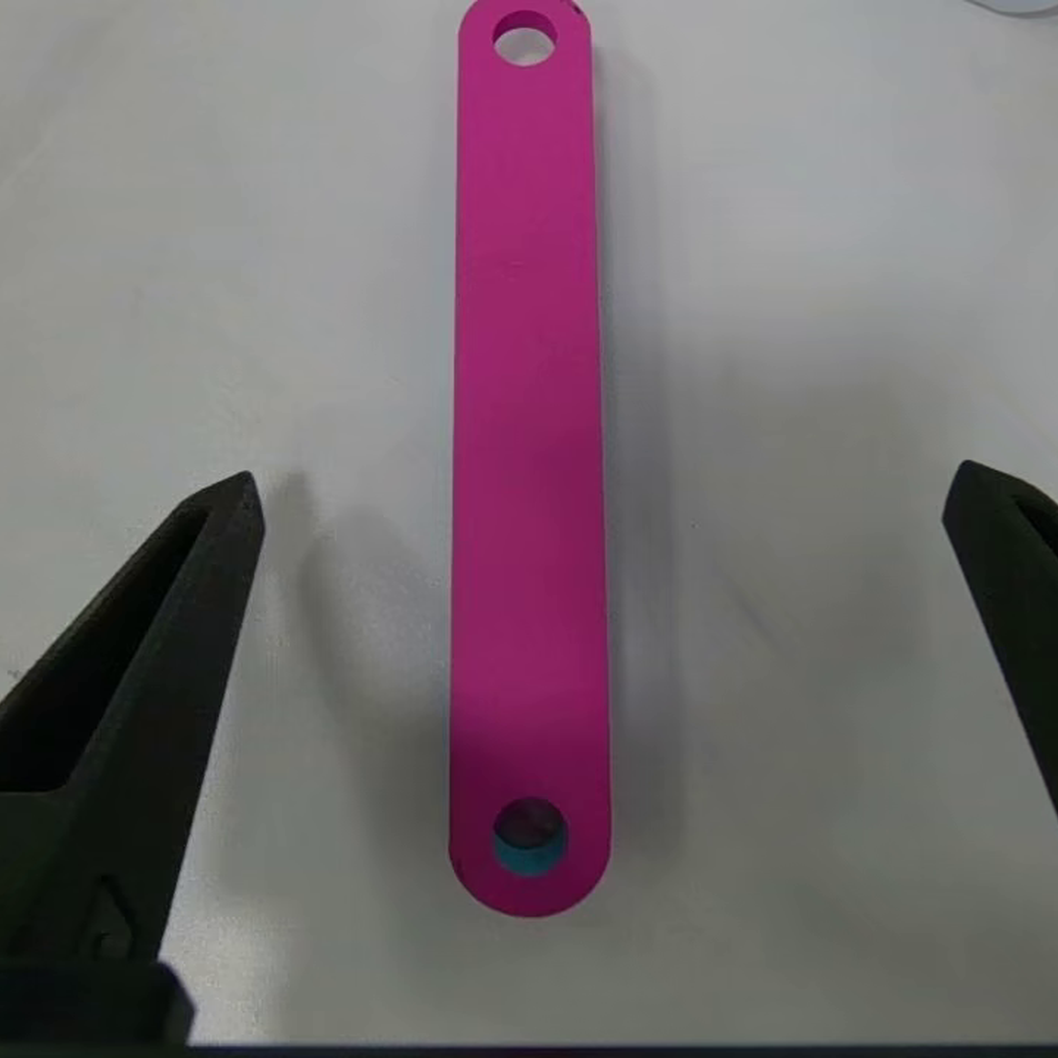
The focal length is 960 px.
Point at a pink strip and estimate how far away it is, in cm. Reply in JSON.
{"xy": [528, 365], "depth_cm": 13.0}
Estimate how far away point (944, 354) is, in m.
0.147
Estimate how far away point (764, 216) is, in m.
0.152
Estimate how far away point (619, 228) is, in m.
0.151
